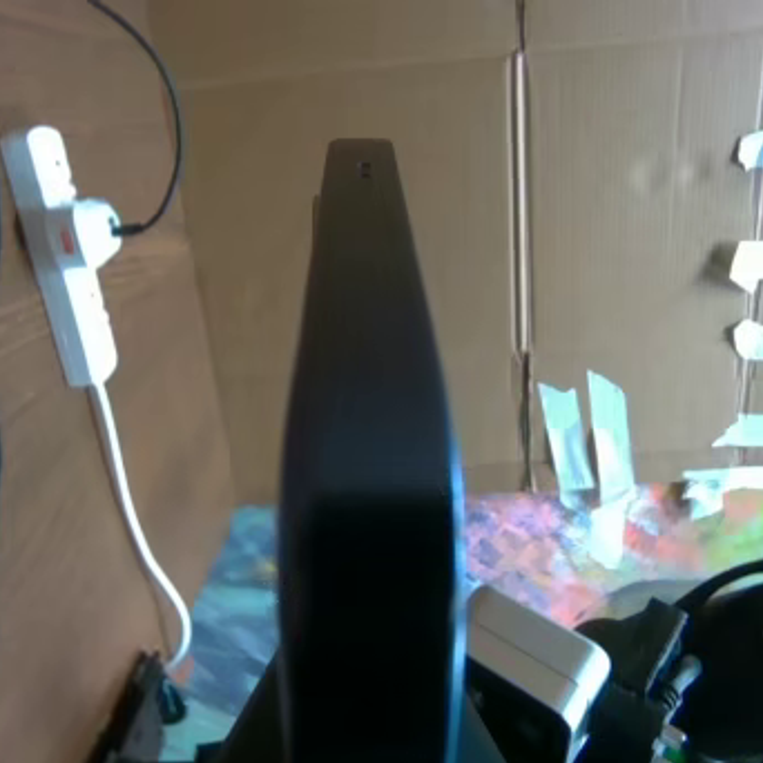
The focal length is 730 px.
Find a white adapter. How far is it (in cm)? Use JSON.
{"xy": [68, 224], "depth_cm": 54.6}
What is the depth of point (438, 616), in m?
0.058
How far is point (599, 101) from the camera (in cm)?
87.9
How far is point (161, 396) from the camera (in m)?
0.820
